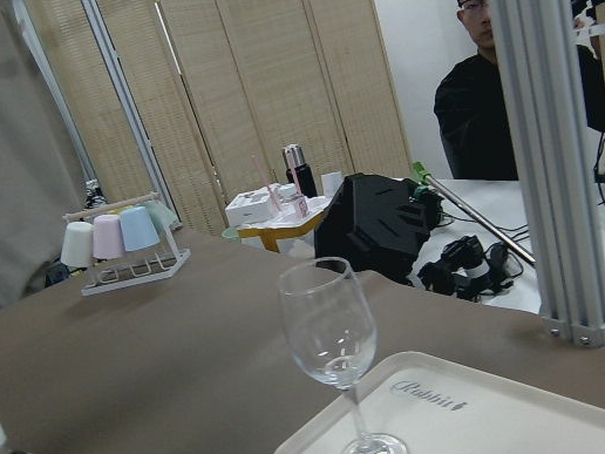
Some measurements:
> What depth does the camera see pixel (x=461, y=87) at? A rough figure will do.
Pixel (x=461, y=87) sits 63 inches from the camera.
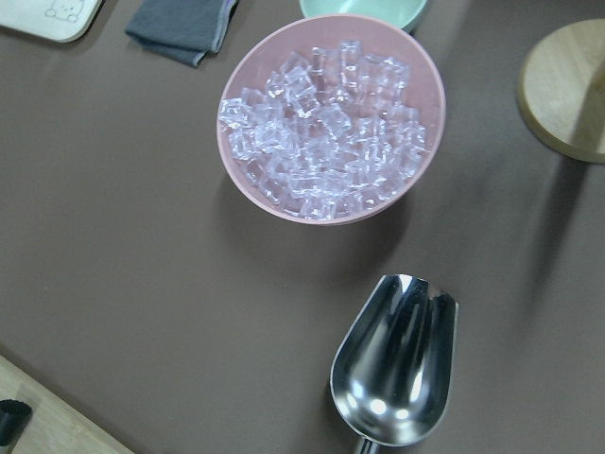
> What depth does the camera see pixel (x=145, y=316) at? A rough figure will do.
Pixel (x=145, y=316) sits 19 inches from the camera.
